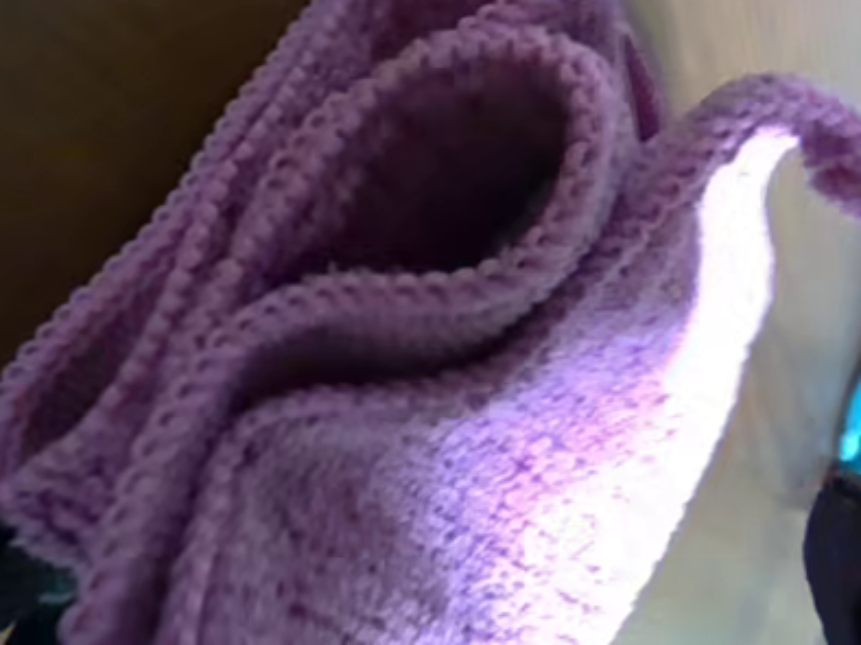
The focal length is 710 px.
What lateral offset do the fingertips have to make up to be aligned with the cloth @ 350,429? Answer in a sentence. I'd say 11 millimetres left.
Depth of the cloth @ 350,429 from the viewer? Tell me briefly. About 77 millimetres from the camera.
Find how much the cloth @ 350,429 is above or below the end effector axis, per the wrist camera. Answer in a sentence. Offset is 21 millimetres up.
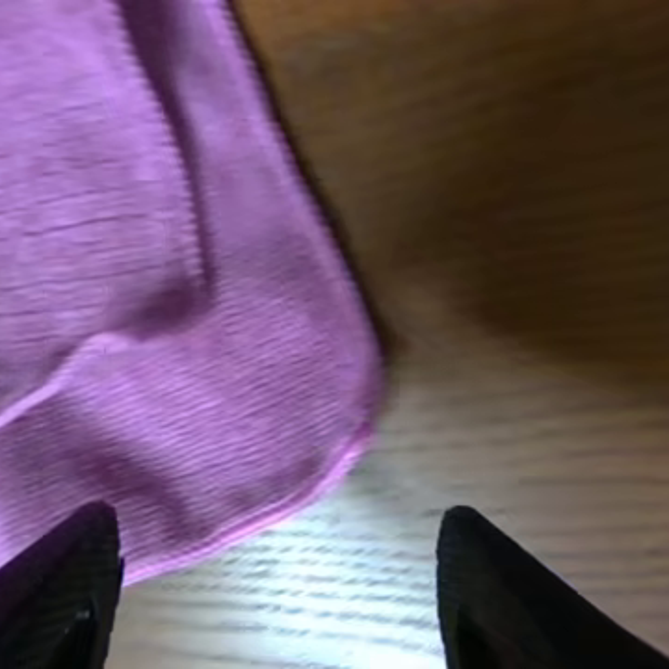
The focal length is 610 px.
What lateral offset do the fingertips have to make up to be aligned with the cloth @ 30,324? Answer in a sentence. I'd say 70 millimetres left.
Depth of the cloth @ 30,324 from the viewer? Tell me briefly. About 172 millimetres from the camera.
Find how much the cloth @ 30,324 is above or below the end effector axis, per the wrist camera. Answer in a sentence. Offset is 2 millimetres up.
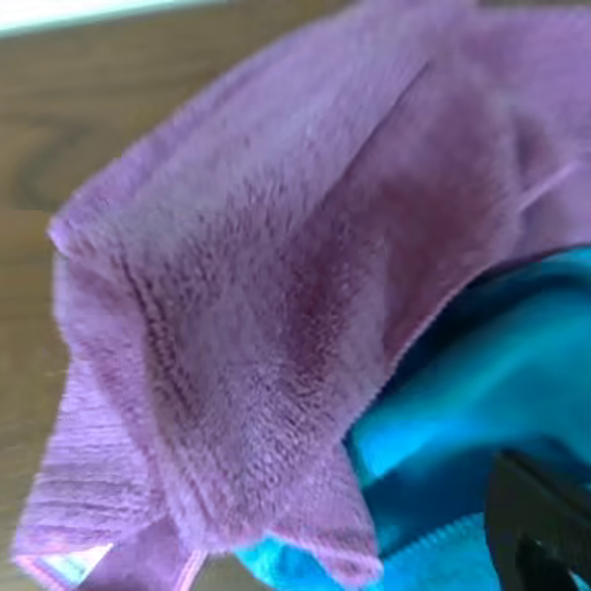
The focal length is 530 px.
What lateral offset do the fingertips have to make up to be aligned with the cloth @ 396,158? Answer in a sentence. I'd say 61 millimetres right.
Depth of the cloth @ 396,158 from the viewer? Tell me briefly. About 187 millimetres from the camera.
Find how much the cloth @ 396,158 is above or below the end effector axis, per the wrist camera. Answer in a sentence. Offset is 37 millimetres up.
